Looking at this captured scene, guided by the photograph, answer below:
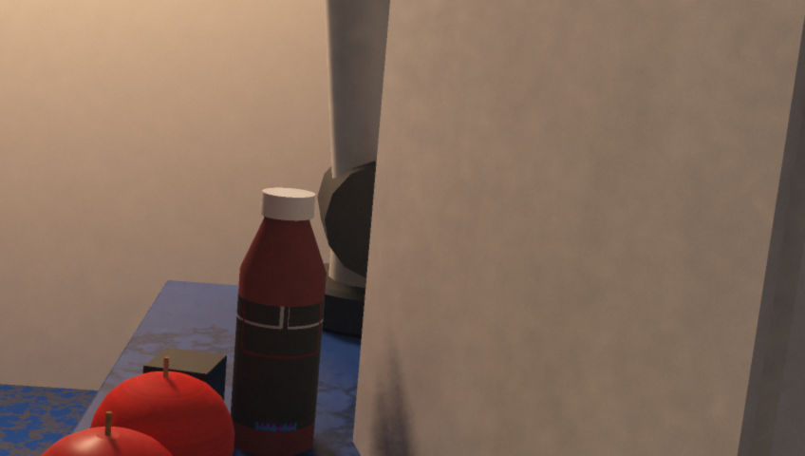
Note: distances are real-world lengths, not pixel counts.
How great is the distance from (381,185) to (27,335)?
95.80 inches

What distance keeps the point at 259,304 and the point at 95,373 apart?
7.841ft

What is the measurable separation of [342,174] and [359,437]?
0.284m

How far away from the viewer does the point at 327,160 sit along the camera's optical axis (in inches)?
110.87

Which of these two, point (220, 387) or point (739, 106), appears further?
point (220, 387)

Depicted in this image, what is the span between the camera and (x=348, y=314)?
34.71 inches

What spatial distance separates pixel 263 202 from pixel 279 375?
97 millimetres

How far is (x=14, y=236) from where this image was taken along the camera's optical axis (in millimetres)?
2813

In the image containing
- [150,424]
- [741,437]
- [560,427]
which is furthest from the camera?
[150,424]

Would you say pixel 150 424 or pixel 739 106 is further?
pixel 150 424

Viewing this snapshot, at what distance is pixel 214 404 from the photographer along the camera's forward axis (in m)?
0.561

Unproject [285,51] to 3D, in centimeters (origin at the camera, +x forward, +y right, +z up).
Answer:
(275.9, -28.3, 42.6)

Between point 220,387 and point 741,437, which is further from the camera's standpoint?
point 220,387

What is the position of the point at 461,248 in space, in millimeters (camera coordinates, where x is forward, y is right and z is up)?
(494, 26, -9)

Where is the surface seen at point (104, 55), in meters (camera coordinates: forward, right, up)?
(2.739, -0.714, 0.414)

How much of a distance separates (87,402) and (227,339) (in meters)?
2.092

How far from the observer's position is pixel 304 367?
0.642 metres

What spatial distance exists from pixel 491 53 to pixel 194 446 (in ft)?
0.768

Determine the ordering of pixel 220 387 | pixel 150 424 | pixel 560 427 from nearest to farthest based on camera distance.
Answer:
pixel 560 427, pixel 150 424, pixel 220 387

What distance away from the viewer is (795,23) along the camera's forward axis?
0.867ft

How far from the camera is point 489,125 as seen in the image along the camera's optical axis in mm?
465

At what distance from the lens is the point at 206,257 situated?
2.848 meters

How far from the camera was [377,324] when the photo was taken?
632 millimetres
